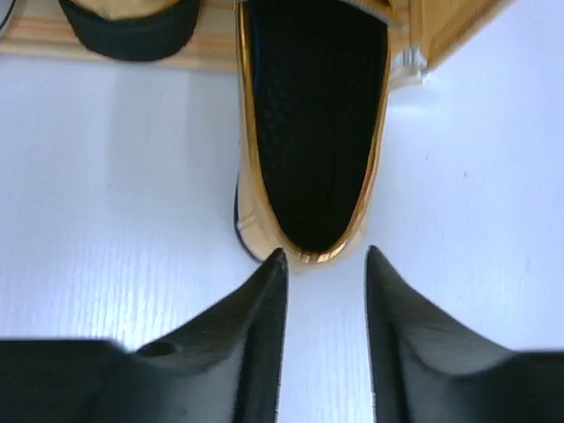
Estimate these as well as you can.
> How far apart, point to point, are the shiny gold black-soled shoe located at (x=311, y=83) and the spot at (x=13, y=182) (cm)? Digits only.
17.5
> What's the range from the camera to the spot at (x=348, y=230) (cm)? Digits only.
19.2
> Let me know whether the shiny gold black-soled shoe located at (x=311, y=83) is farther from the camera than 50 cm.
Nope
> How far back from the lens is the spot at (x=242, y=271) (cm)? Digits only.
28.9
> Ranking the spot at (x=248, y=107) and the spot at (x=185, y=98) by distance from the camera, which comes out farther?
spot at (x=185, y=98)
